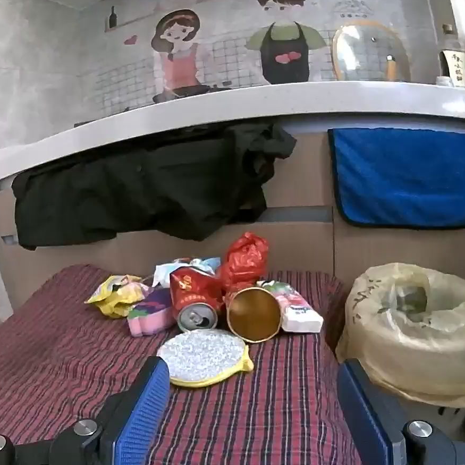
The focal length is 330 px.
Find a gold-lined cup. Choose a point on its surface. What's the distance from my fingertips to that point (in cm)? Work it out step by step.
Where the fingertips would meet: pixel (250, 361), depth ~ 13.1 cm
Gold-lined cup: pixel (253, 313), depth ~ 39.6 cm
Forward = object depth - fingertip depth = 39.6 - 13.1 = 26.5 cm
Right of the fingertips ~ 0.3 cm
Down from the fingertips ~ 1.1 cm
Distance = sqrt(forward**2 + right**2 + down**2) = sqrt(26.5**2 + 0.3**2 + 1.1**2) = 26.5 cm
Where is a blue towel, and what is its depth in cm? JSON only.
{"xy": [425, 178], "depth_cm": 47.2}
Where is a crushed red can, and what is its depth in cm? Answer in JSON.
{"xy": [195, 301], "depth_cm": 40.8}
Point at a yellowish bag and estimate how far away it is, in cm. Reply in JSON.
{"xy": [423, 329], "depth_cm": 35.3}
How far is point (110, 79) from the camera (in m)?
1.04
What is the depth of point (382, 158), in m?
0.48
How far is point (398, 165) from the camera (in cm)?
47.6
